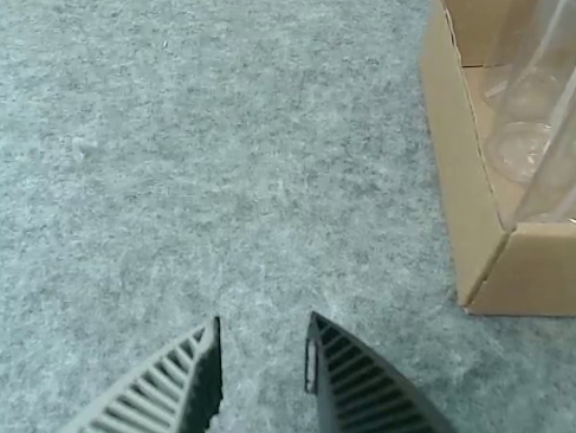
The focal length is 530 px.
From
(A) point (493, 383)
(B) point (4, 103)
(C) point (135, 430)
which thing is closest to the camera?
(C) point (135, 430)

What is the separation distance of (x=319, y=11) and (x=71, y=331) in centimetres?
22.6

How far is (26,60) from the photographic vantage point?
0.288 meters

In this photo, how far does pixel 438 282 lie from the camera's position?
210 millimetres

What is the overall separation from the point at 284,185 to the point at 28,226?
0.367ft

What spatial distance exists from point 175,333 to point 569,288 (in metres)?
0.143

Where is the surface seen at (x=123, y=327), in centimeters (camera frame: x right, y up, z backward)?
(-6.3, -4.2, -20.1)

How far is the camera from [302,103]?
268mm

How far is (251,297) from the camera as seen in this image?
0.207 metres

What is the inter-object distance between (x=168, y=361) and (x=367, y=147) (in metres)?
0.166

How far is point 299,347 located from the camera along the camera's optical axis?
0.195 meters

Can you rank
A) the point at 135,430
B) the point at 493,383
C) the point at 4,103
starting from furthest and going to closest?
the point at 4,103
the point at 493,383
the point at 135,430

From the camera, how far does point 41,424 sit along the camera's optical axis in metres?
0.182

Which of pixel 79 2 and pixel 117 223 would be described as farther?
pixel 79 2

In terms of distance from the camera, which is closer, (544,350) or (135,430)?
(135,430)

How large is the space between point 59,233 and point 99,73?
9.7 centimetres

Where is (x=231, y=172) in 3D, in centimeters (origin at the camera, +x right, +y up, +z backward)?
(-2.6, 2.0, -24.1)

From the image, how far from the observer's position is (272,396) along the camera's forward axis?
0.185 meters

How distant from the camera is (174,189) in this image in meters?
0.237

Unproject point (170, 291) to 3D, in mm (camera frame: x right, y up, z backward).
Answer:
(-47, -30, -210)

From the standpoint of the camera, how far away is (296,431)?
0.587 ft

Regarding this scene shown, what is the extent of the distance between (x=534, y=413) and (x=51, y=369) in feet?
0.565

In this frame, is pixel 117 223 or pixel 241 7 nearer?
pixel 117 223
